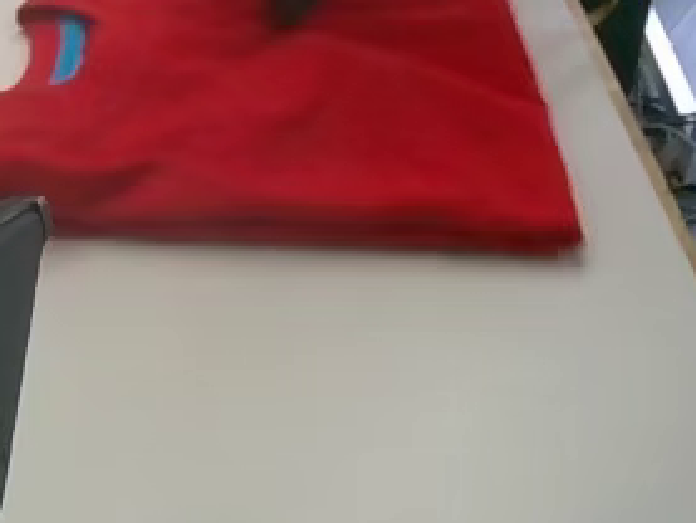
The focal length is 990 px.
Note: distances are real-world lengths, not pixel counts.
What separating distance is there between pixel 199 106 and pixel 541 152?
12.4 cm

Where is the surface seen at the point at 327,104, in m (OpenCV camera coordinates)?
(-0.008, -0.058, 0.364)

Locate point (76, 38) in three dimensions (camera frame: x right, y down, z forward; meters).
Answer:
(-0.116, -0.095, 0.407)

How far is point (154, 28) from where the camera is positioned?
1.325ft

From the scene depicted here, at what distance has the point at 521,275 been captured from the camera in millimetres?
315

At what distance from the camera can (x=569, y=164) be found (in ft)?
1.177

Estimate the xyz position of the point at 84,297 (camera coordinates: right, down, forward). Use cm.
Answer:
(-8.0, 1.1, 29.7)

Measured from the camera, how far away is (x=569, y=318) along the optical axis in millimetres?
303

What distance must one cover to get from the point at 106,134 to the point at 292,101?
2.75 inches

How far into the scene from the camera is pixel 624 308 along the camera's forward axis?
0.307 metres

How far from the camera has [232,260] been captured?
31.2 centimetres

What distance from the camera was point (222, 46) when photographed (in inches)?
15.55

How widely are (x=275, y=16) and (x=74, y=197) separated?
0.443ft

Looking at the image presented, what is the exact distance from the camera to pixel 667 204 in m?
0.346

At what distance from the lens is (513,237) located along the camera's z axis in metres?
0.323
